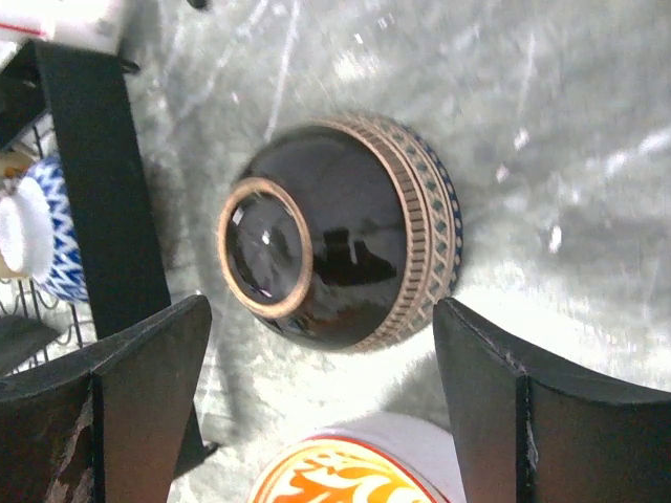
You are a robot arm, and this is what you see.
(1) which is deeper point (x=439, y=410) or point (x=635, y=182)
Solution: Point (x=439, y=410).
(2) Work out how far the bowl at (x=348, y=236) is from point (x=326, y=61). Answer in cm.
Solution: Approx. 10.3 cm.
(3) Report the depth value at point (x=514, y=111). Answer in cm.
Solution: Approx. 16.8 cm.
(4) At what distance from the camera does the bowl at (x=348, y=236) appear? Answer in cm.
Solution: Approx. 16.3 cm.
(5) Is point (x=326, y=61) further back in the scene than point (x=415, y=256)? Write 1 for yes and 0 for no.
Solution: 1
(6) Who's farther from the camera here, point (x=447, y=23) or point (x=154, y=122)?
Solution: Point (x=154, y=122).
